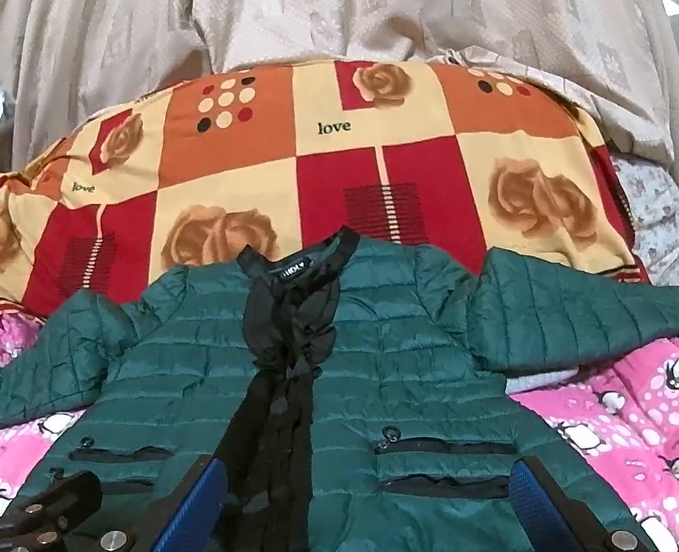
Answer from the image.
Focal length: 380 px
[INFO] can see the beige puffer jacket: No.
[INFO] the jacket at pixel column 359, row 388 range from camera: 35 centimetres.
[INFO] distance pixel column 109, row 398 to pixel column 432, row 409: 33 centimetres.
